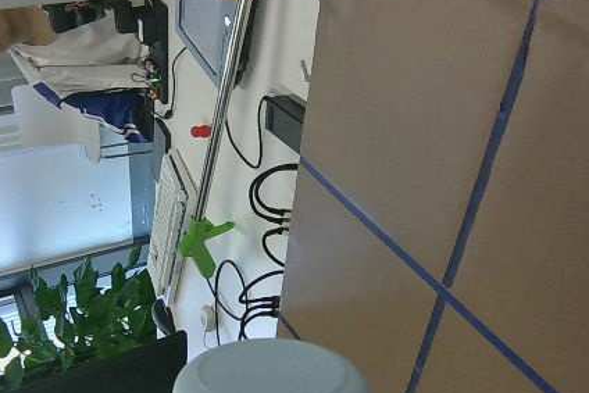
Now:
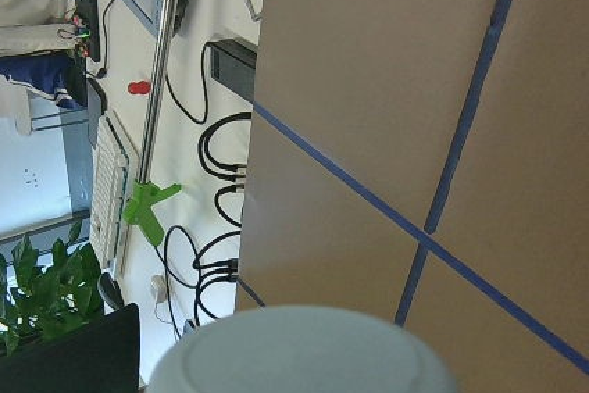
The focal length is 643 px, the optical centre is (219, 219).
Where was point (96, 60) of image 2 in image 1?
[164, 102]
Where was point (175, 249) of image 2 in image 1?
[225, 282]
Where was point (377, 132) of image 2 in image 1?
[404, 193]
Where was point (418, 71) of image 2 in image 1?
[440, 144]
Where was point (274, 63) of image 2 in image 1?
[319, 124]
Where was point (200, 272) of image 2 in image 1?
[247, 306]
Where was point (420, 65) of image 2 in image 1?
[441, 139]
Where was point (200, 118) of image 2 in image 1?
[254, 163]
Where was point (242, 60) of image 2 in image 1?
[293, 115]
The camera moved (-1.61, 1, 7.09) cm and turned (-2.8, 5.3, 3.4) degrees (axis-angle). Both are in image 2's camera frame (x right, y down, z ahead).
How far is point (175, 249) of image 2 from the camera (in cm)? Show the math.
In image 1: (225, 282)
Lens distortion: small
Corrected for the turn = (225, 282) rotated by (2.8, -5.3, -3.4) degrees = (168, 252)
Disparity in x = 168 - 175 = -7 px, too small to triangulate
Depth ≈ 113.8 cm
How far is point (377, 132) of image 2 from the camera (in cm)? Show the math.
In image 1: (404, 193)
Lens distortion: small
Corrected for the turn = (404, 193) rotated by (2.8, -5.3, -3.4) degrees = (339, 153)
Disparity in x = 339 - 377 = -38 px
Pixels from centre = 339 - 219 = 120 px
Depth = (focal length · move right - pixels from centre · move ahead) / disparity = (643 · (-1.61) - 120 · 7.09) / (-38) = (-1035.23 - 850.8) / (-38) = -1886.03 / (-38) = 49.6 cm
